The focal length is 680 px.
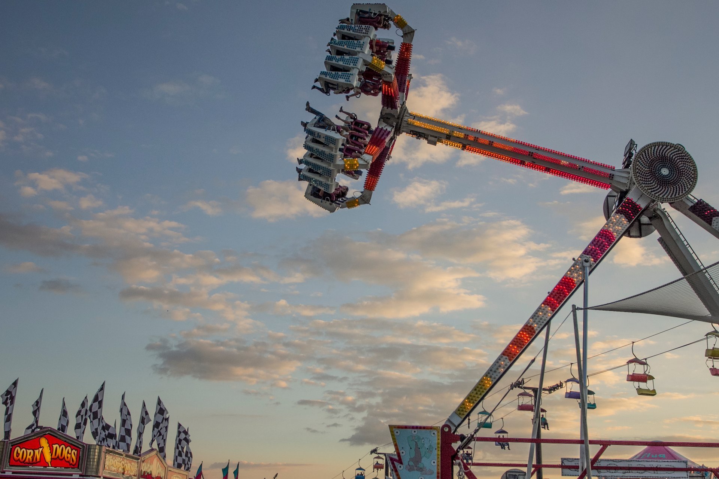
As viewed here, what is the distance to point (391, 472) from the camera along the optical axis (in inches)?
1013

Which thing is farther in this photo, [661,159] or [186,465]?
[186,465]

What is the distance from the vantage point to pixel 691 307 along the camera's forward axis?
79.5ft

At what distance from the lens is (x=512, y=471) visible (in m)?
43.2

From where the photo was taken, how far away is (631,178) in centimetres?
2941

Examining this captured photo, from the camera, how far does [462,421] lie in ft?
84.7

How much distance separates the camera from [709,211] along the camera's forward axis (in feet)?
93.1

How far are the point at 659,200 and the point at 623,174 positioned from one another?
2.27 m

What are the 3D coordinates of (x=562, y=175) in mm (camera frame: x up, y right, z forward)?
(2902, 9232, 31000)

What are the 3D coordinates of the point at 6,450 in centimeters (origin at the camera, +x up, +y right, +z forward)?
(-1069, -1788, 3456)

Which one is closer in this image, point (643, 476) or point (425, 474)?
point (425, 474)

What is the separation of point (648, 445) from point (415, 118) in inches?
664

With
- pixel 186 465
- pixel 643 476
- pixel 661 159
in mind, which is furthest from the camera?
pixel 186 465

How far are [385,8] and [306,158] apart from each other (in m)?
7.62

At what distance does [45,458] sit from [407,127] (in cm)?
2492

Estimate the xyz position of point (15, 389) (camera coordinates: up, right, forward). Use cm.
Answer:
(-853, -1957, 3881)

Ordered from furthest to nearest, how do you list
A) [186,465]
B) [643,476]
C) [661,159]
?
[186,465] → [643,476] → [661,159]

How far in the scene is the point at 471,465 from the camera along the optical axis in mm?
25656

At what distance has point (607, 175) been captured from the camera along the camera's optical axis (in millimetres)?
29781

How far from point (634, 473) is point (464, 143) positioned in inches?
1084

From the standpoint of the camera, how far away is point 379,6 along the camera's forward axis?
101 feet

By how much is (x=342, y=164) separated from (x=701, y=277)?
48.6 ft
